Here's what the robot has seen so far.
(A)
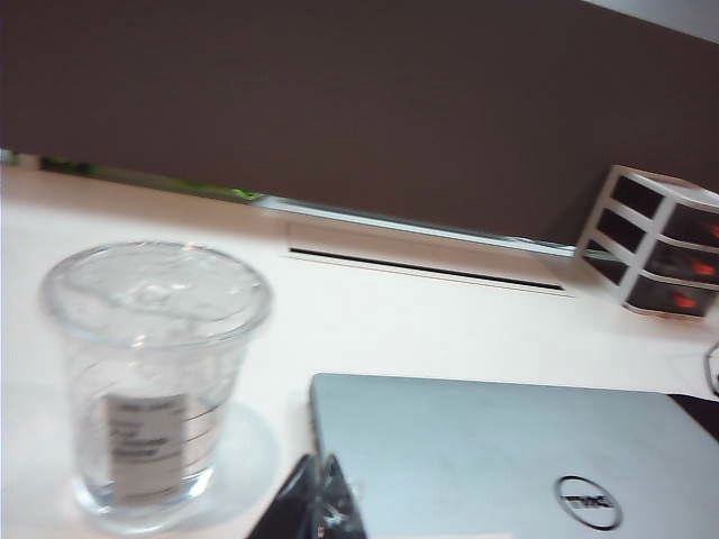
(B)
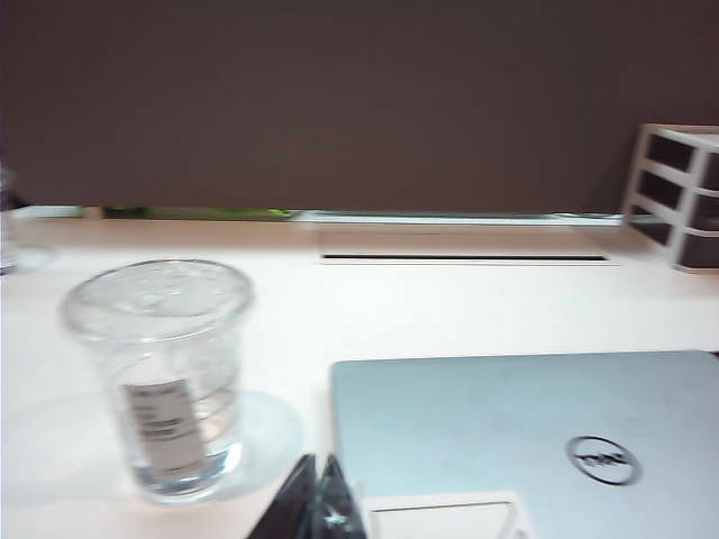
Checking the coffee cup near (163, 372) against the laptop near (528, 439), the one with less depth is the coffee cup.
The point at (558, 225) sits 78.3 cm from the camera.
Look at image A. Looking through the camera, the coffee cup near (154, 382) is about 20.5 cm away.
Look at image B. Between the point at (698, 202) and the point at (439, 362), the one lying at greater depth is the point at (698, 202).
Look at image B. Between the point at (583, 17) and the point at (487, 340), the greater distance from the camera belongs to the point at (583, 17).
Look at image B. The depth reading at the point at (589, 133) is 71.6 cm.
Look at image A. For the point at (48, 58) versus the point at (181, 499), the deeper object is the point at (48, 58).
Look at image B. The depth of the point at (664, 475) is 30.5 cm.
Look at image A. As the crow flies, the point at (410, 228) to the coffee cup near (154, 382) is 58.5 cm.
